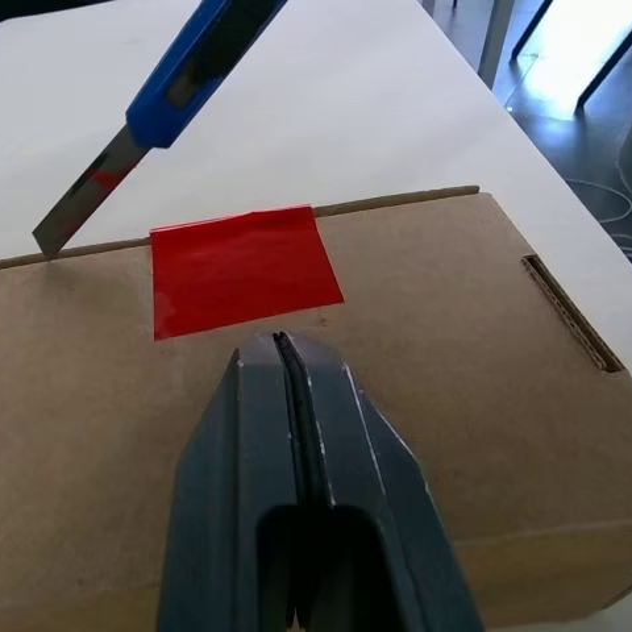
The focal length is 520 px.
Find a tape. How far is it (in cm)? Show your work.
Position in the image: (240, 270)
Edge pixels: (153, 285), (327, 254)
Size in the image = √((327 − 153)² + (285 − 254)²) = 177 px
Physical size ≈ 4.4 cm
Distance from the camera = focal length × physical size / size in the image = 520 × 4.4 / 177 = 12.9 cm
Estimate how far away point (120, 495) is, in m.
0.090
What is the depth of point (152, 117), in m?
0.123
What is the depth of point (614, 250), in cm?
21.0
